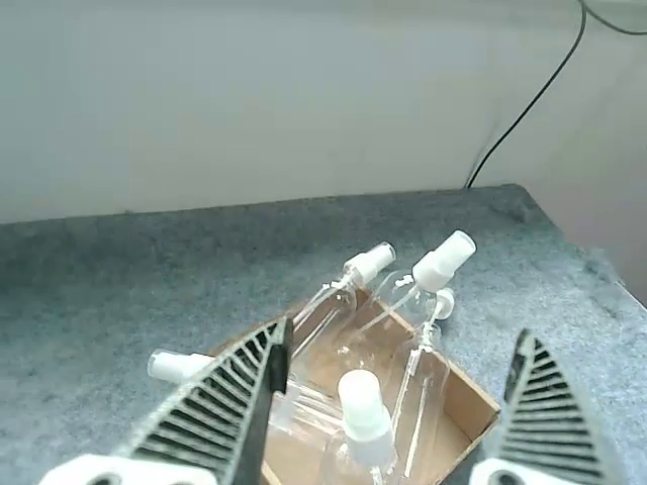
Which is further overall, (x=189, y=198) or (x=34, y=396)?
(x=189, y=198)

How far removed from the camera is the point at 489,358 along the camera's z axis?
1.316ft

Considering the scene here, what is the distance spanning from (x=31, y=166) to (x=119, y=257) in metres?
0.12

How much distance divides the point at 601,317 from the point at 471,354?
6.11 inches

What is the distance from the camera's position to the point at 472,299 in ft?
1.49

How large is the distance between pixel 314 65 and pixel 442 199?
242 mm

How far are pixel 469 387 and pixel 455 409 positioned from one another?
0.093 ft

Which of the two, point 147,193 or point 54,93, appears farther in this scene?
point 147,193

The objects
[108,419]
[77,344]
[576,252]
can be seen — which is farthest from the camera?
[576,252]

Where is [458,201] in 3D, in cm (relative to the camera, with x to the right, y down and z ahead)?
(15.9, -5.4, 58.6)

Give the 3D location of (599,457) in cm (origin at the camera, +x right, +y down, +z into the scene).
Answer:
(4.7, 3.8, 8.1)

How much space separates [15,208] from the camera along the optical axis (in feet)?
1.50

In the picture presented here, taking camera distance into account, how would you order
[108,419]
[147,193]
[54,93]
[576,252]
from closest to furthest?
[108,419] < [54,93] < [147,193] < [576,252]

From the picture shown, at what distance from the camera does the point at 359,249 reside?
0.49 meters

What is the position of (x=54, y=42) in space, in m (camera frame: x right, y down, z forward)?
(-0.232, -0.165, 0.376)

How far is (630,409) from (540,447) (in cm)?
37.0

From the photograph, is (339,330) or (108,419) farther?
(339,330)

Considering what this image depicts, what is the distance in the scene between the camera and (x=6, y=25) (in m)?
0.36

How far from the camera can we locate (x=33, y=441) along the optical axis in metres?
0.30

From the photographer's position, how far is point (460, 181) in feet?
1.99

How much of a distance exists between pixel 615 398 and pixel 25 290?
0.51 metres

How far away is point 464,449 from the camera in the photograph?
33.0 cm

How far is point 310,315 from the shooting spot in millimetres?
368
